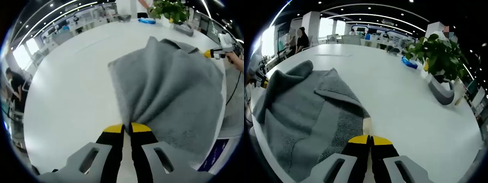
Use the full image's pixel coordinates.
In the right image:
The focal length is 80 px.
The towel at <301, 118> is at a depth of 11 centimetres.
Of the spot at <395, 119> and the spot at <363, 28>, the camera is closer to the spot at <395, 119>.
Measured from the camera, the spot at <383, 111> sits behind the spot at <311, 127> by 6 centimetres.
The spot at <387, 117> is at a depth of 16 centimetres.
